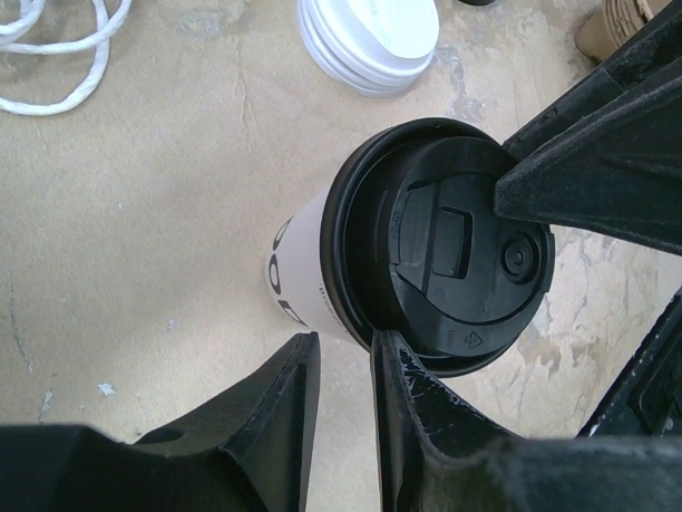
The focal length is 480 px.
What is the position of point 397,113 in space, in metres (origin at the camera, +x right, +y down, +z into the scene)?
(0.036, -0.090, 0.300)

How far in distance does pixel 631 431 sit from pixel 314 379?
0.350 meters

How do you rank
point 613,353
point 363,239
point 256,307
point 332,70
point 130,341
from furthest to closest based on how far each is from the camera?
point 613,353 > point 332,70 > point 256,307 > point 130,341 > point 363,239

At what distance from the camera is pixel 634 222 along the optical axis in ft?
0.447

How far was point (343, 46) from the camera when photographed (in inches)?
10.29

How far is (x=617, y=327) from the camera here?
377 mm

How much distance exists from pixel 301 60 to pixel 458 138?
0.155 m

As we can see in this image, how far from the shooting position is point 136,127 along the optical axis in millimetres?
232

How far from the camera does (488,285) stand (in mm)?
154

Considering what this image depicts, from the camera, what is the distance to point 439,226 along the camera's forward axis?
0.147 m

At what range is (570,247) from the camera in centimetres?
36.0

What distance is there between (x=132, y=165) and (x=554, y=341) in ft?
0.977

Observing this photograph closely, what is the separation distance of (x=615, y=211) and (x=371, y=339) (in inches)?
3.26

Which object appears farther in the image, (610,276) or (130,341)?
(610,276)

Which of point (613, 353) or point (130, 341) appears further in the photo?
point (613, 353)

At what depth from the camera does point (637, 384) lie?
375mm

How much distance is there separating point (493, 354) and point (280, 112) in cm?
17.7

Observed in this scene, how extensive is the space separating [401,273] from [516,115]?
0.860 ft

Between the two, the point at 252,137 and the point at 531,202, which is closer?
the point at 531,202

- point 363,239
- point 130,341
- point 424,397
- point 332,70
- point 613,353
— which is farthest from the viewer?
point 613,353

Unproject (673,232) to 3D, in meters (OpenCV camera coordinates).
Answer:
(0.096, -0.007, 0.131)

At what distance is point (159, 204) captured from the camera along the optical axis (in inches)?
9.16

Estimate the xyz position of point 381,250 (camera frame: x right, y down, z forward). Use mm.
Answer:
(12, -2, 138)
